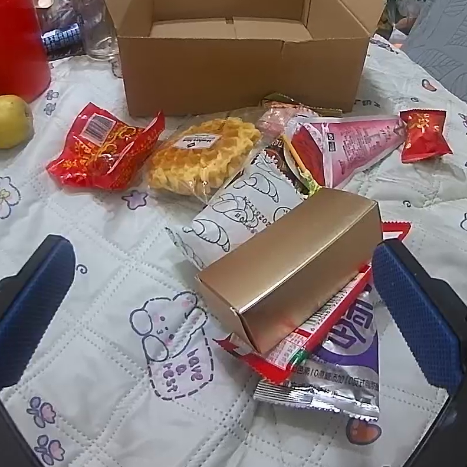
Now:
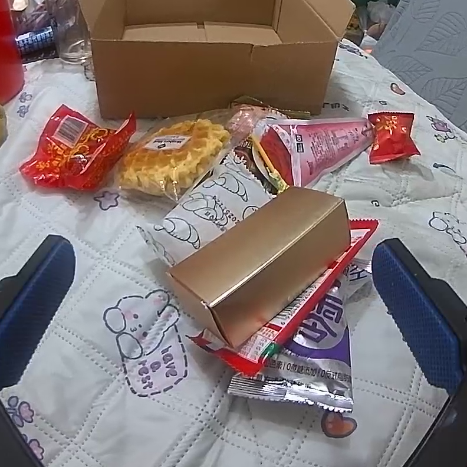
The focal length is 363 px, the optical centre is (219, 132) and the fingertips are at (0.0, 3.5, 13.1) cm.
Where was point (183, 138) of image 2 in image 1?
[213, 137]
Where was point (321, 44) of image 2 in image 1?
[353, 40]
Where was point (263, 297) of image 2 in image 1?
[293, 302]
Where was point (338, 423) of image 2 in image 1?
[362, 430]
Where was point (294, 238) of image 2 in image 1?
[326, 242]
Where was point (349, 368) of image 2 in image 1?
[377, 376]
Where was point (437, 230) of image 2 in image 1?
out of view
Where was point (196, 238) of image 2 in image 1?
[225, 240]
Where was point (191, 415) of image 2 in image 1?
[216, 420]
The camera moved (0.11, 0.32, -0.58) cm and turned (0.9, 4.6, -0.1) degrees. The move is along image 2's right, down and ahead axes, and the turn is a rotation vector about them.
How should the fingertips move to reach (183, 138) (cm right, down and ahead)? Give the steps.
Same point in image 1: (213, 137)
Lens distortion: small
With the camera's turn undone = (213, 137) rotated by (-0.9, -4.6, 0.1) degrees = (184, 143)
Shift in y = 143 − 138 = 5 px, too small to triangulate
Estimated depth ≈ 27.6 cm
Right of the camera = (x − centre x) × depth / focal length = (183 − 219) × 27.6 / 363 = -2.7 cm
Down from the camera = (y − centre y) × depth / focal length = (138 − 132) × 27.6 / 363 = 0.5 cm
Offset = (right, down, depth) − fingertips = (-2.7, 0.5, 27.6) − (0.0, 3.5, 13.1) = (-2.7, -3.0, 14.5) cm
Would the fingertips close on that exact spot? no
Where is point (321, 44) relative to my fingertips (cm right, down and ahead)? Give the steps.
Same point in image 1: (353, 40)
Lens distortion: too large to triangulate
Estimated depth ≈ 31.9 cm
Right of the camera ≈ 9.5 cm
Down from the camera ≈ -8.2 cm
Offset = (right, down, depth) − fingertips = (9.5, -8.2, 31.9) − (0.0, 3.5, 13.1) = (9.5, -11.7, 18.8) cm
Would the fingertips close on that exact spot? no
